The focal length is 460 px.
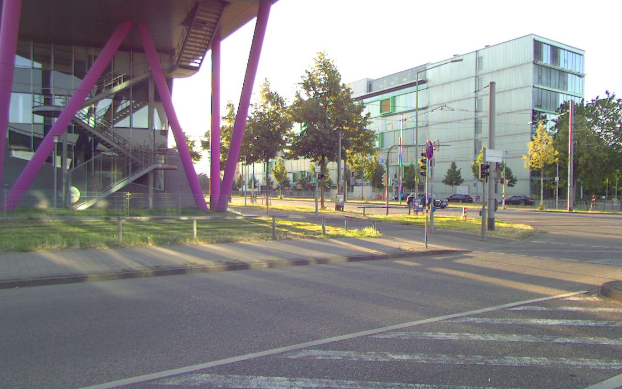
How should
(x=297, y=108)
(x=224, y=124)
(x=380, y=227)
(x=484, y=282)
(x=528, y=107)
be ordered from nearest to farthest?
(x=484, y=282)
(x=380, y=227)
(x=297, y=108)
(x=224, y=124)
(x=528, y=107)

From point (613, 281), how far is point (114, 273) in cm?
880

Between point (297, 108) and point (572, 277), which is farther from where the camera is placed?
point (297, 108)

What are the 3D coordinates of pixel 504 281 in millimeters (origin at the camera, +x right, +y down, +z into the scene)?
(3468, 1505, 8367)

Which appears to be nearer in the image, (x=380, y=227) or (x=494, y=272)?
(x=494, y=272)

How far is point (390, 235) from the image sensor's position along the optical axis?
1703cm

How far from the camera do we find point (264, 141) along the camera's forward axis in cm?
4678

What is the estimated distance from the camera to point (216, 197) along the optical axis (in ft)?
108

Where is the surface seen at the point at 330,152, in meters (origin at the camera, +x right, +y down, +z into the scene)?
(1.58, -3.38, 38.30)

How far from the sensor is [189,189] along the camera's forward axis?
121 ft

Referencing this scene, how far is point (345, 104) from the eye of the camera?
124 feet

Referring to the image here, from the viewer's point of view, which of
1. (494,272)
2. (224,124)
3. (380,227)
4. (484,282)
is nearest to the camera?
(484,282)

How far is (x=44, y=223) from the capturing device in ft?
62.4

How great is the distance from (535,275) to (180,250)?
785cm

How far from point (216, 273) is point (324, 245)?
4591 mm

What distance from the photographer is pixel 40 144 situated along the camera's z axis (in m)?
26.6

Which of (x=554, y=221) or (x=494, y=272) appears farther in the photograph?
(x=554, y=221)

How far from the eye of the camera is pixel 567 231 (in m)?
19.6

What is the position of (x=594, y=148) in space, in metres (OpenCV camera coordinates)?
(36.87, -5.80, 60.86)

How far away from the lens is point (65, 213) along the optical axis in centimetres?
2195

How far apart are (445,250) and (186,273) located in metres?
8.10

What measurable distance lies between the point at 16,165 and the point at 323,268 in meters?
30.5

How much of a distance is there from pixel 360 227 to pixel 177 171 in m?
23.0
